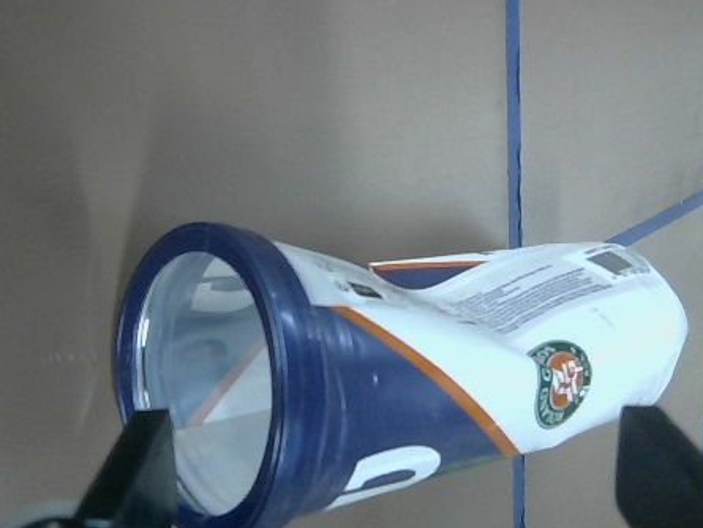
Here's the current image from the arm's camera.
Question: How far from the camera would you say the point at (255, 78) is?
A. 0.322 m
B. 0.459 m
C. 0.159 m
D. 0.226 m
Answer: D

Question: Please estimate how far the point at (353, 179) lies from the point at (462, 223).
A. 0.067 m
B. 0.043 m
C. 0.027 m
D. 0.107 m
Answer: A

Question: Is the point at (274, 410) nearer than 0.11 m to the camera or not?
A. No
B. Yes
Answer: A

